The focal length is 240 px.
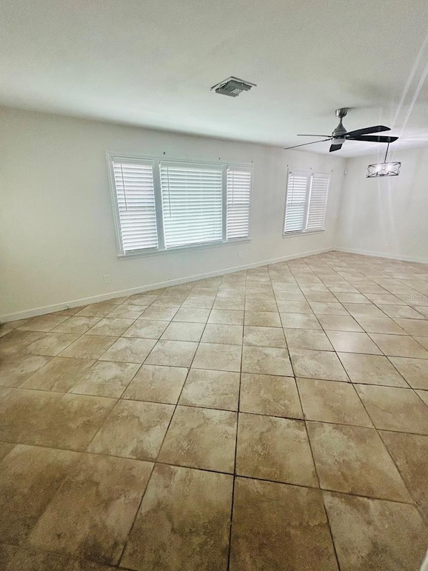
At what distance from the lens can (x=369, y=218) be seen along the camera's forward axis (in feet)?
21.4

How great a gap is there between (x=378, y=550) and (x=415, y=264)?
634cm

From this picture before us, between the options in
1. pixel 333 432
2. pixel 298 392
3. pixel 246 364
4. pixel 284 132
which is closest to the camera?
pixel 333 432

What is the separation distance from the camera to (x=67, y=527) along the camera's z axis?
3.36 ft

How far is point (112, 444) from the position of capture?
1.42 metres

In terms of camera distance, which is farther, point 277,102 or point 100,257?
point 100,257

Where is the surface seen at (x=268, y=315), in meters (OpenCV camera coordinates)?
(0.71, 0.41, 3.17)

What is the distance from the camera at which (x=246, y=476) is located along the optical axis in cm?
125

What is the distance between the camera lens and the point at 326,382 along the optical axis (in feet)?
6.41

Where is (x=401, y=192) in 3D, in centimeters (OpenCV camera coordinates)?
(440, -216, 590)

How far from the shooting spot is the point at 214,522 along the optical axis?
105cm

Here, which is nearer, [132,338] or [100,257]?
[132,338]

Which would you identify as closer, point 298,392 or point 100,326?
point 298,392

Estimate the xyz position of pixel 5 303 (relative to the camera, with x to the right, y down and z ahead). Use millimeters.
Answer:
(-2680, 242, 2986)

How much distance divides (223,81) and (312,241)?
205 inches

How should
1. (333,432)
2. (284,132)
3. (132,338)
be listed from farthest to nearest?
(284,132)
(132,338)
(333,432)

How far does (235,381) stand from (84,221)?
295 cm

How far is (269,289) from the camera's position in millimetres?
4111

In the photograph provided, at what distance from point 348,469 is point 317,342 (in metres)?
1.36

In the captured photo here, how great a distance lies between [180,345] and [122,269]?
1940 millimetres

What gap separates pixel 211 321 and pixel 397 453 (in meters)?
2.03

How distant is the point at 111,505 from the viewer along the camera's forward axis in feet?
3.64

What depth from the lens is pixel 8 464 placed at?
1.29 meters
